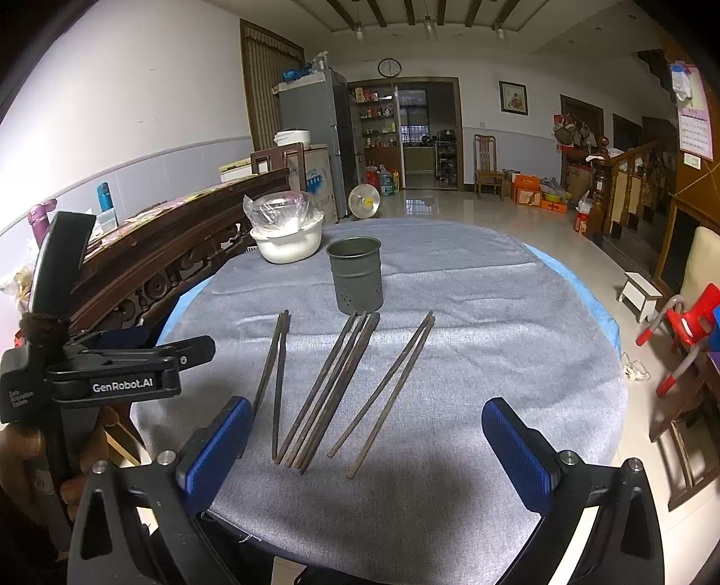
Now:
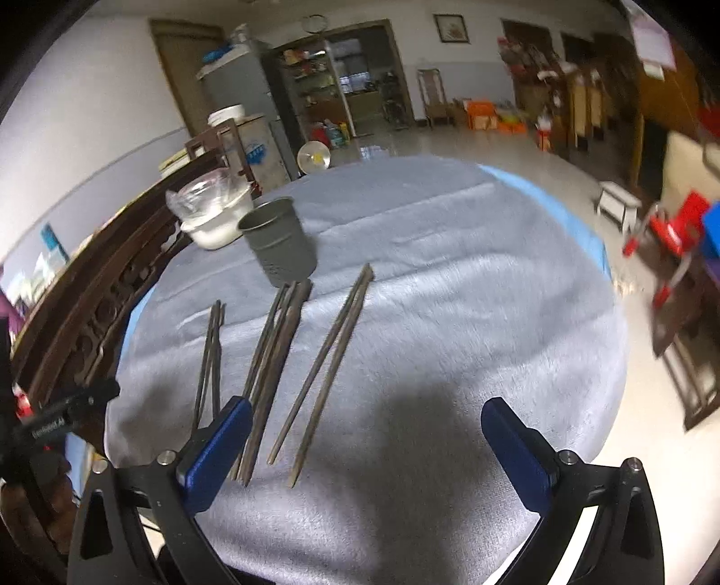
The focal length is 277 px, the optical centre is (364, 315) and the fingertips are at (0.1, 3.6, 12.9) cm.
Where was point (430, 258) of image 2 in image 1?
[480, 318]
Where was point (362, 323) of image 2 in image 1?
[422, 358]
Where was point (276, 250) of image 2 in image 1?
[354, 281]
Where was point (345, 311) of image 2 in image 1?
[410, 346]
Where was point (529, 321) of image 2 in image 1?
[553, 379]
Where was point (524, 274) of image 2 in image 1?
[552, 343]
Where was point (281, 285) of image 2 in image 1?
[353, 313]
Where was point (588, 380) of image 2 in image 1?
[593, 428]
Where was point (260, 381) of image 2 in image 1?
[328, 387]
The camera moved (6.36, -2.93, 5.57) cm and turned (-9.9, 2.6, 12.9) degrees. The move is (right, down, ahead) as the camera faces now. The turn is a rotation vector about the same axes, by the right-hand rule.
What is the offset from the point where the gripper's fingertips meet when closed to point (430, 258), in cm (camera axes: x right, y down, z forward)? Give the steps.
In image 1: (480, 318)
Lens distortion: too large to triangulate
Depth by eye ≈ 33.8 cm
Right of the camera ≈ 8.3 cm
Down from the camera ≈ -7.2 cm
Offset = (right, down, depth) - fingertips = (8.3, -7.2, 33.8) - (0.1, 3.6, 12.9) = (8.2, -10.8, 20.9) cm
Would the fingertips close on that exact spot? no
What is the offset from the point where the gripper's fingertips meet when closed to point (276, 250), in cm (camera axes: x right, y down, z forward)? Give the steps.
In image 1: (354, 281)
Lens distortion: too large to triangulate
Depth by eye ≈ 33.9 cm
Right of the camera ≈ -11.5 cm
Down from the camera ≈ -8.4 cm
Offset = (right, down, depth) - fingertips = (-11.5, -8.4, 33.9) - (0.1, 3.6, 12.9) = (-11.6, -12.0, 21.0) cm
Would the fingertips close on that exact spot? no
